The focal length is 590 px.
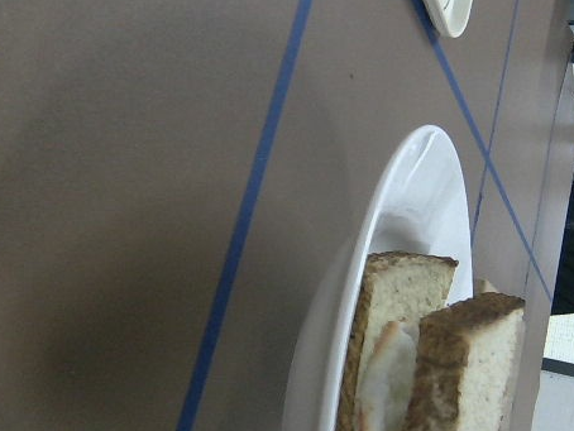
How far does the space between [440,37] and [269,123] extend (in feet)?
0.795

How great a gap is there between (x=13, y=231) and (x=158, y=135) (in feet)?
0.203

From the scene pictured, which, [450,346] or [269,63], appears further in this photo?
[269,63]

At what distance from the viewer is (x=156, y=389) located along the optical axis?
212mm

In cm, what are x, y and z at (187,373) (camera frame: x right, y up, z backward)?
(-3.9, -6.2, -22.7)

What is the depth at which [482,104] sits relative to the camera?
576mm

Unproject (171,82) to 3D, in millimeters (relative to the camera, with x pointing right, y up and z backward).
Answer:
(-40, 46, -202)

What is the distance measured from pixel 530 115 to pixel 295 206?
2.034 feet

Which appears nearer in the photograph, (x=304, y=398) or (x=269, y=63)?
(x=304, y=398)

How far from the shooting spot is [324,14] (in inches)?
11.40

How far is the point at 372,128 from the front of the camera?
0.355m

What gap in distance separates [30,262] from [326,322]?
88 mm

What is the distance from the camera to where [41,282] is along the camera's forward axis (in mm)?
165

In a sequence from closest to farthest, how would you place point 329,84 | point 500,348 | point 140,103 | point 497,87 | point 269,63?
point 140,103, point 500,348, point 269,63, point 329,84, point 497,87

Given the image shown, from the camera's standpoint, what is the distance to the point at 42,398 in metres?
0.169

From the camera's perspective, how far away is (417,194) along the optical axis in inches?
10.56

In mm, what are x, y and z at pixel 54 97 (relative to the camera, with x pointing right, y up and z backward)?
(-65, 33, -163)

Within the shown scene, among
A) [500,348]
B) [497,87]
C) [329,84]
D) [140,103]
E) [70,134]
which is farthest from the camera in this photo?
[497,87]

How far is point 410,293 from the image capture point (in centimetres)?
21.9

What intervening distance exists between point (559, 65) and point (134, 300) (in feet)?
3.111

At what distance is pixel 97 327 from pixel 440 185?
0.559ft

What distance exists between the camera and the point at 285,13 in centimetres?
25.9

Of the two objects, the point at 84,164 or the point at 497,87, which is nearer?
the point at 84,164
